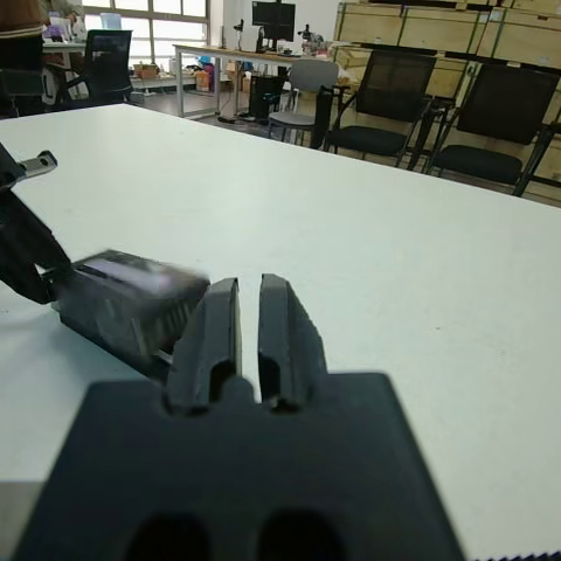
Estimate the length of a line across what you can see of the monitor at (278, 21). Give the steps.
Actual size ≈ 36.9 cm
Opposite edges: (253, 21), (293, 21)
Size in pixels = 293 − 253 = 40 px
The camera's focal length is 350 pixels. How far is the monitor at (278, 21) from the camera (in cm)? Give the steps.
Depth = focal length × actual size ÷ size in pixels = 350 × 36.9 ÷ 40 = 322.9 cm
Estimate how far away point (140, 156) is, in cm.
56.0
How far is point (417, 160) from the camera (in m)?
2.159
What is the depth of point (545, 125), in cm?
181.1
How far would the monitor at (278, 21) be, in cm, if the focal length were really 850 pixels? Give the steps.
Depth = focal length × actual size ÷ size in pixels = 850 × 36.9 ÷ 40 = 784.1 cm
